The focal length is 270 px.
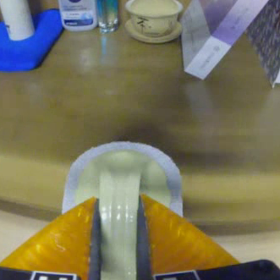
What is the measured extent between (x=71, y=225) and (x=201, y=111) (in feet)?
0.73

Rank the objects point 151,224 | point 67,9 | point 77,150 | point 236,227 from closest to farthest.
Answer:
point 151,224, point 77,150, point 236,227, point 67,9

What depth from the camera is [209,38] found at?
28.4 centimetres

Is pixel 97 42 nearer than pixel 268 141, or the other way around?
pixel 268 141

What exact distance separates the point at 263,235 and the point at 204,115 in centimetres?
21.0

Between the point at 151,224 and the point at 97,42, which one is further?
the point at 97,42

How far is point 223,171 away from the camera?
250 millimetres

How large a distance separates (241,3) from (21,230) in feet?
1.35

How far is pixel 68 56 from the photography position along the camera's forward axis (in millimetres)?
365

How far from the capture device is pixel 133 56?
0.36 metres

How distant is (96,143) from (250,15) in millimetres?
227

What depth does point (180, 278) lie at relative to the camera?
0.07 meters

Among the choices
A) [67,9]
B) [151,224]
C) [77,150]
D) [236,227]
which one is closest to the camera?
[151,224]

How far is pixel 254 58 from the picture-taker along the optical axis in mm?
366

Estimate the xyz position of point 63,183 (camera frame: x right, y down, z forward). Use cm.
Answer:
(-6.8, 4.7, 23.9)

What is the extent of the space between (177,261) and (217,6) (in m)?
0.31

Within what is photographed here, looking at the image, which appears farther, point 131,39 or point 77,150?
point 131,39

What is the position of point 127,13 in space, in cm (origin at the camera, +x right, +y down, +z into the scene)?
(-1.9, -24.0, 40.7)

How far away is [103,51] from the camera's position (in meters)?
0.37

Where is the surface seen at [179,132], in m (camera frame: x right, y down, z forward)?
(0.041, -0.008, 0.281)

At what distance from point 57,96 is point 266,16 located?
31.9 cm

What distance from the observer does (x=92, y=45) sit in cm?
38.4

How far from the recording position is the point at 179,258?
0.306 ft
